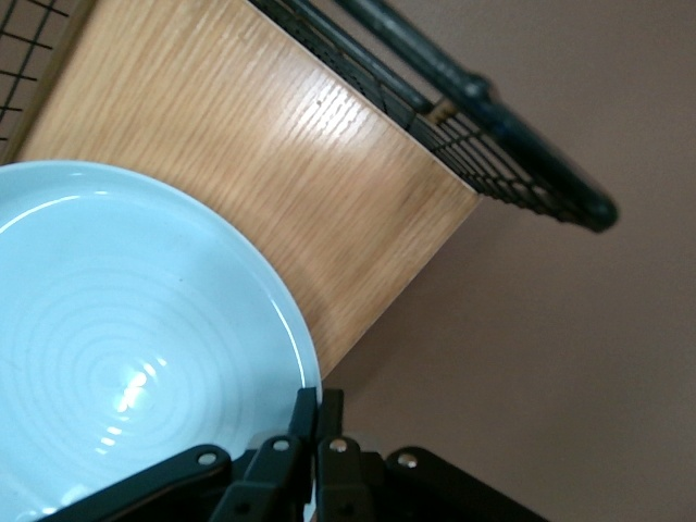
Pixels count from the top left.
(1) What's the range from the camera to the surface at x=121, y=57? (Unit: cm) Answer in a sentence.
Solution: From where the picture was taken, the surface at x=121, y=57 is about 15.4 centimetres away.
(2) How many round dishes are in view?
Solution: Just one.
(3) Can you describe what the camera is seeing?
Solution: A glossy light blue dish with faint circular rings sits partly in view on the left, next to a wooden board or surface. Dark wire mesh with a thick black rail runs along the wood's edge, and a plain brownish area fills the right side. The black gripper fingers reach in from the bottom.
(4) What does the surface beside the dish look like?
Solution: It is light brown wood with a visible grain and a slight shine.
